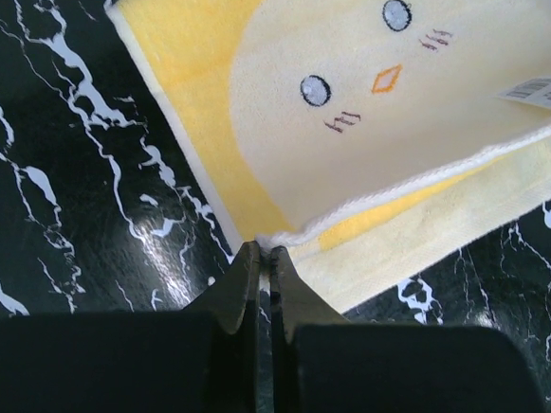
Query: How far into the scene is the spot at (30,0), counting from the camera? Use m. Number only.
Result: 0.207
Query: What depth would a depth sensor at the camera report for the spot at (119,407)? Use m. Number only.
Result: 0.031
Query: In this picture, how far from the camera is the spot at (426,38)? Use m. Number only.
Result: 0.236
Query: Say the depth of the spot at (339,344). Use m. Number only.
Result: 0.041
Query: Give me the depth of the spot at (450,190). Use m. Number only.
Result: 0.259
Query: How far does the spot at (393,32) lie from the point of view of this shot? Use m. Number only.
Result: 0.235
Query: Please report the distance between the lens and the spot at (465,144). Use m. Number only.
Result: 0.206
